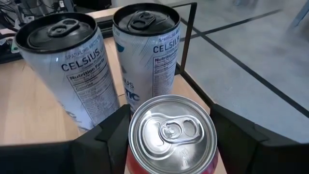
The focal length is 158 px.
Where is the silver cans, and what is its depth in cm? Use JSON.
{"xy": [77, 72], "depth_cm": 11.3}
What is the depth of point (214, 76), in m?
1.581
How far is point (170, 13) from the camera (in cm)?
13.7
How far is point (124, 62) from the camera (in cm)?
13.8
